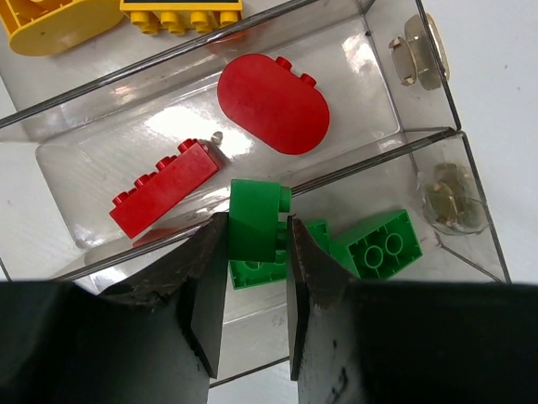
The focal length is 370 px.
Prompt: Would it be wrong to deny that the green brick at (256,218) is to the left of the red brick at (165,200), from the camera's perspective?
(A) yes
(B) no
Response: B

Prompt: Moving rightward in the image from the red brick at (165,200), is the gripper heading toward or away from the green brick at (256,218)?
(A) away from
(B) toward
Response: B

